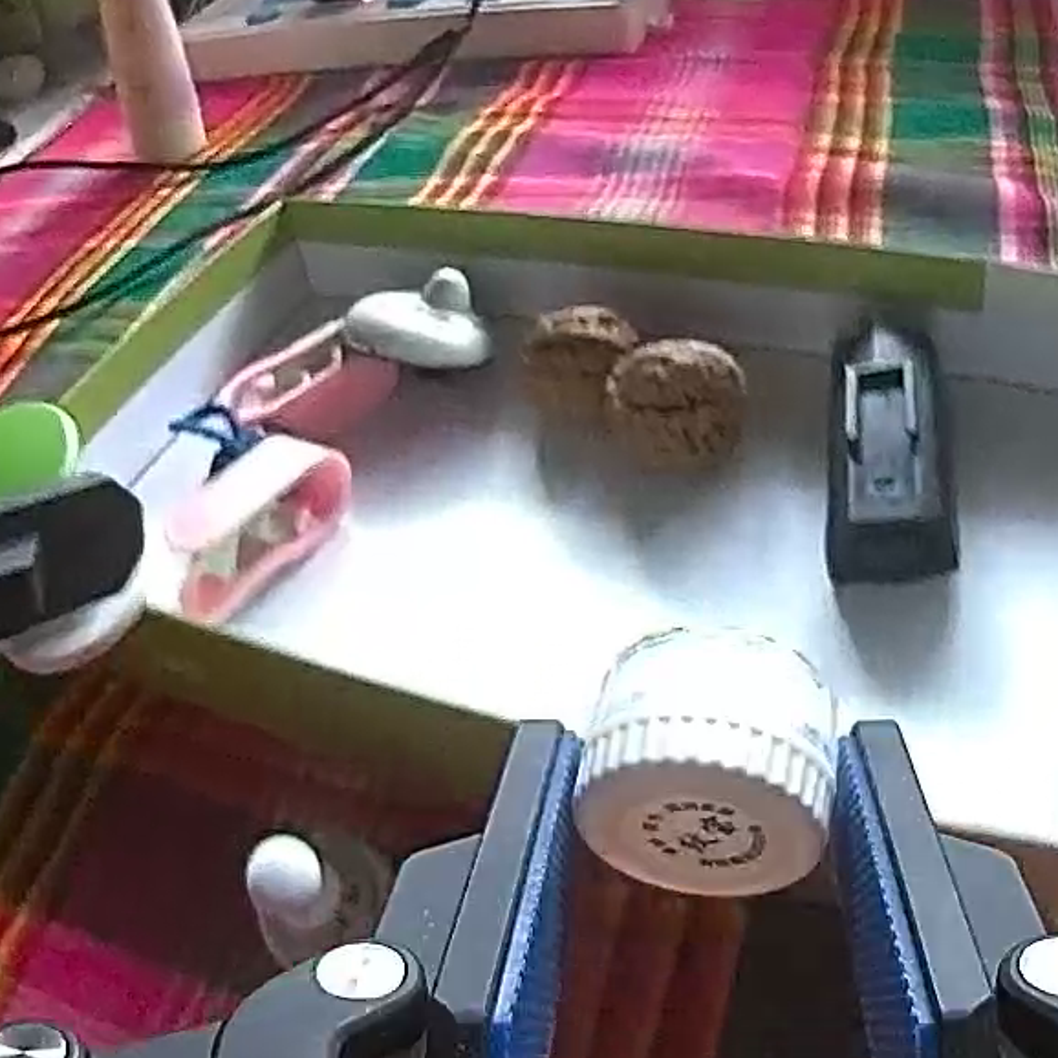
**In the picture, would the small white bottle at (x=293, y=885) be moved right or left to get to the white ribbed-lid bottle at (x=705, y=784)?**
right

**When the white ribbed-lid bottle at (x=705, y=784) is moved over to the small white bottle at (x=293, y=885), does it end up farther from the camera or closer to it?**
farther

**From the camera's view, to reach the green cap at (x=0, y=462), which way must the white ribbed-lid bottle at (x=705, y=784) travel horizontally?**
left

